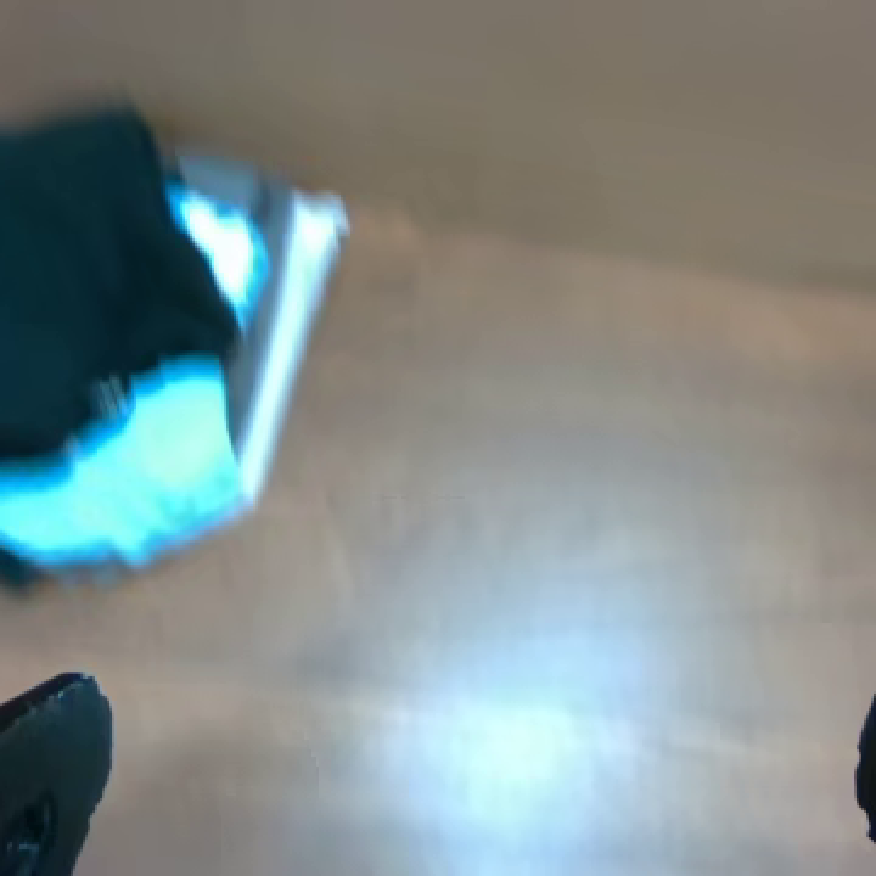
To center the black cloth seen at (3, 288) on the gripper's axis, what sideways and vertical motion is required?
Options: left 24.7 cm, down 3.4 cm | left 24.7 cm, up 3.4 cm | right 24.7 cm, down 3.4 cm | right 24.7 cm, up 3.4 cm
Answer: left 24.7 cm, down 3.4 cm
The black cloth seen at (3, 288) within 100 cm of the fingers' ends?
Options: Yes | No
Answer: Yes
